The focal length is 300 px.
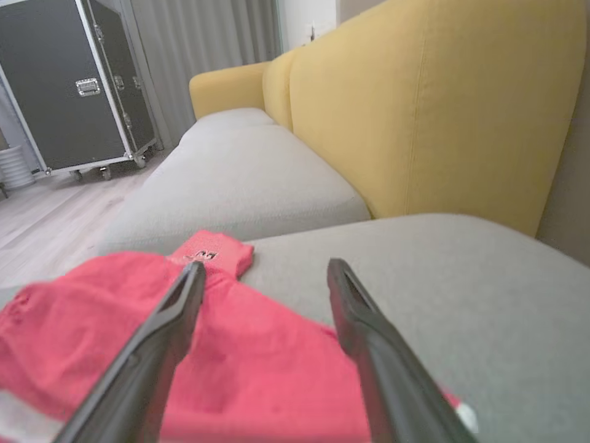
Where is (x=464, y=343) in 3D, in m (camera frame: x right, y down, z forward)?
(0.127, 0.092, 0.233)

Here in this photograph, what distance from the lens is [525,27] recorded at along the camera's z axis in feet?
1.551

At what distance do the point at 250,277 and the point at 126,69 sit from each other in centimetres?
300.7

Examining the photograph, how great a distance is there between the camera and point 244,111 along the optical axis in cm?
236.5

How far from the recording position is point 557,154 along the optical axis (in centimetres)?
56.3

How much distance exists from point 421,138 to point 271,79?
160.4cm

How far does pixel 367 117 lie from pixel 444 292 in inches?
17.38

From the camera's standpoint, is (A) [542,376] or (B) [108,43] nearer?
(A) [542,376]

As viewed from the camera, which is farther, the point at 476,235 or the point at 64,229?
the point at 64,229

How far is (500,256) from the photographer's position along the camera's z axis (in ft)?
1.138

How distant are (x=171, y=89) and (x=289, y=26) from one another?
1372mm

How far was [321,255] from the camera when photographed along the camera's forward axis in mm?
362

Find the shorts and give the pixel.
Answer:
(236,362)

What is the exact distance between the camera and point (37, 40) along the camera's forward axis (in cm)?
190.8

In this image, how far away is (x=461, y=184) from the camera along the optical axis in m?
0.556

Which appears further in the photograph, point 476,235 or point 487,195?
point 487,195

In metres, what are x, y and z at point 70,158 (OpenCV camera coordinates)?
(-1.759, -0.503, 2.237)

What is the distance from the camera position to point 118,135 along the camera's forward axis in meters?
2.257
